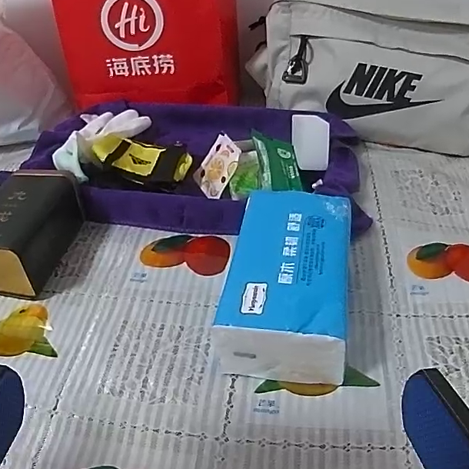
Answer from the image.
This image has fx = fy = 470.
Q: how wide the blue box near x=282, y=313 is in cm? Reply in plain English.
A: I'd estimate 8.5 centimetres.
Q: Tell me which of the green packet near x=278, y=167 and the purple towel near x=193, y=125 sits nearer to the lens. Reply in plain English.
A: The green packet, I think.
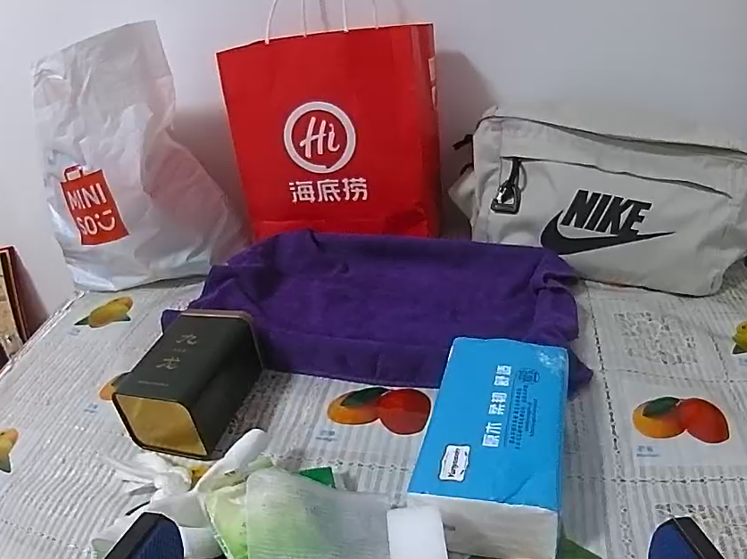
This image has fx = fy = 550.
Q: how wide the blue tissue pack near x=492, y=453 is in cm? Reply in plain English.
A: I'd estimate 8.6 centimetres.
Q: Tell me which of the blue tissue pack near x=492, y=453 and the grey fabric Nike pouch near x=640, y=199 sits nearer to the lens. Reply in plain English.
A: The blue tissue pack, I think.
